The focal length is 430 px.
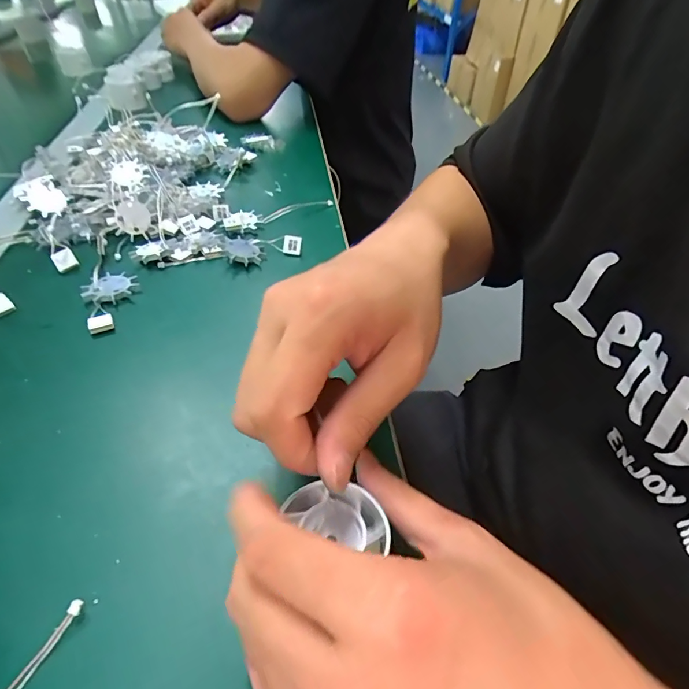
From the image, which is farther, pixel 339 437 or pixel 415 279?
pixel 415 279

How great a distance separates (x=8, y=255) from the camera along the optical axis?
36.1 cm

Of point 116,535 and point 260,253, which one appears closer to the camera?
point 116,535

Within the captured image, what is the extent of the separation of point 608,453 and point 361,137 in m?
0.692

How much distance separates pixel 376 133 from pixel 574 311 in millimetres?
656

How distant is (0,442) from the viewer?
0.816 feet

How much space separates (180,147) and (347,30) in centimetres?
30.5

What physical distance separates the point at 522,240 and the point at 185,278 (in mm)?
267

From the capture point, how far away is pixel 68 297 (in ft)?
1.092

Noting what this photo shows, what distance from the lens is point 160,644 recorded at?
185mm

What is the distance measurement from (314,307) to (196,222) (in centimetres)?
28.9

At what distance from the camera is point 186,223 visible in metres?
0.398

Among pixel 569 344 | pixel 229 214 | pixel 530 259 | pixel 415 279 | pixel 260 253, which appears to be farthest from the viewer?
pixel 229 214

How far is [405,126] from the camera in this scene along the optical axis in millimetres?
869

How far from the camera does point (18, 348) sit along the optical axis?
0.969 feet

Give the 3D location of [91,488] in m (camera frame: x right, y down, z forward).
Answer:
(-0.134, 0.077, 0.231)

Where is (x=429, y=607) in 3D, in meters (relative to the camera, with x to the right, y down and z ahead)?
(0.024, 0.074, 0.123)

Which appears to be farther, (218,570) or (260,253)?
(260,253)

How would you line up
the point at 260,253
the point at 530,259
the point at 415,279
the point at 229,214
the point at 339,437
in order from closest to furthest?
the point at 339,437 < the point at 415,279 < the point at 530,259 < the point at 260,253 < the point at 229,214

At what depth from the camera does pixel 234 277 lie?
1.199 ft

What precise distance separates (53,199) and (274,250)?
0.718 feet

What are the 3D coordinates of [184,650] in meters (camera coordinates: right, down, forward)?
(-0.068, 0.130, 0.184)

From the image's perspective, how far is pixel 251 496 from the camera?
0.167 metres
